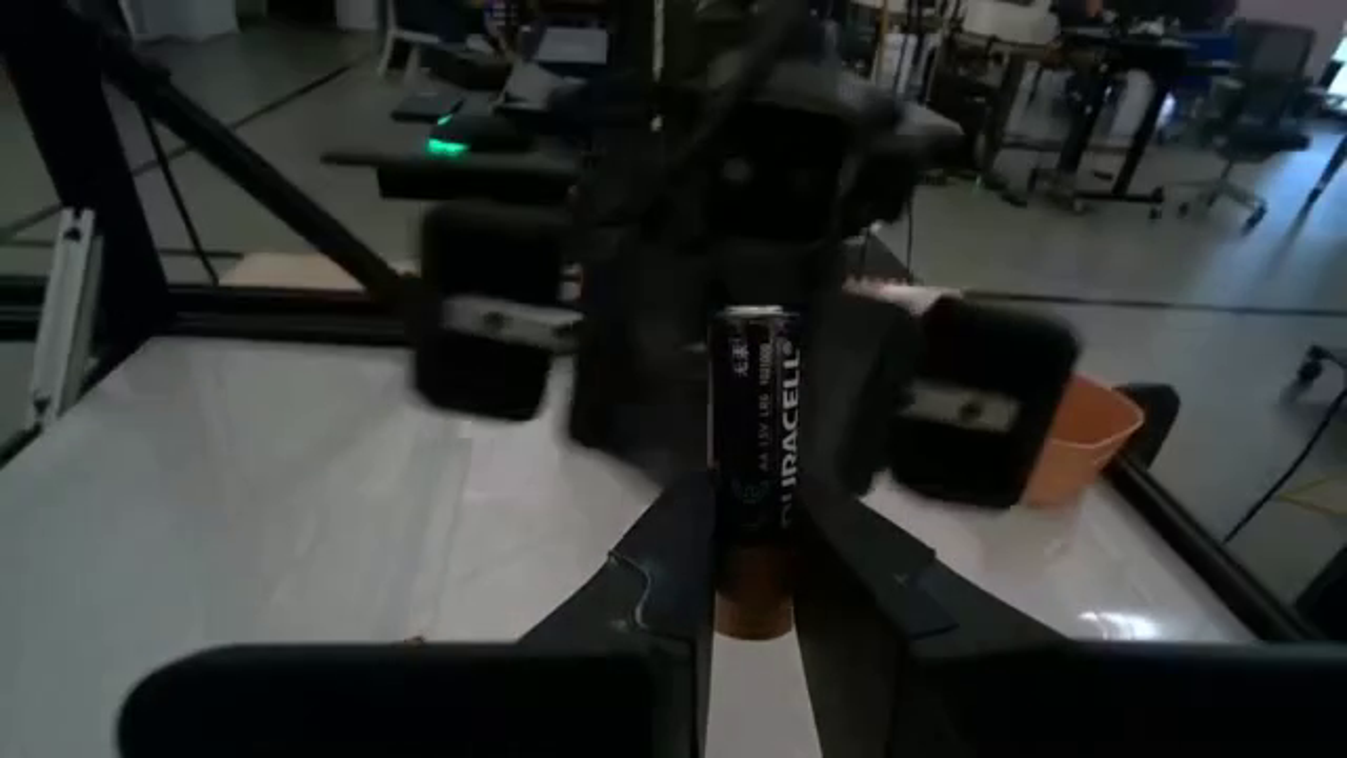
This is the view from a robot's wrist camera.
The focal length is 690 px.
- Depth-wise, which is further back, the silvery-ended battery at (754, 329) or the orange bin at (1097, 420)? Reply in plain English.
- Looking at the silvery-ended battery at (754, 329) and the orange bin at (1097, 420), the one further back is the orange bin.
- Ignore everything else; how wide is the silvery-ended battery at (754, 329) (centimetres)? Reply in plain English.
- The physical width of the silvery-ended battery at (754, 329) comes out to 1.2 cm.
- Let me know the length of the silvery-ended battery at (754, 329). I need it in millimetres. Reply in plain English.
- Based on the photo, the length of the silvery-ended battery at (754, 329) is estimated at 33 mm.
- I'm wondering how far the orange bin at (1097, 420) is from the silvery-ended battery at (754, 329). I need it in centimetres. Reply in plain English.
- The distance separating the silvery-ended battery at (754, 329) and the orange bin at (1097, 420) is roughly 49.3 cm.
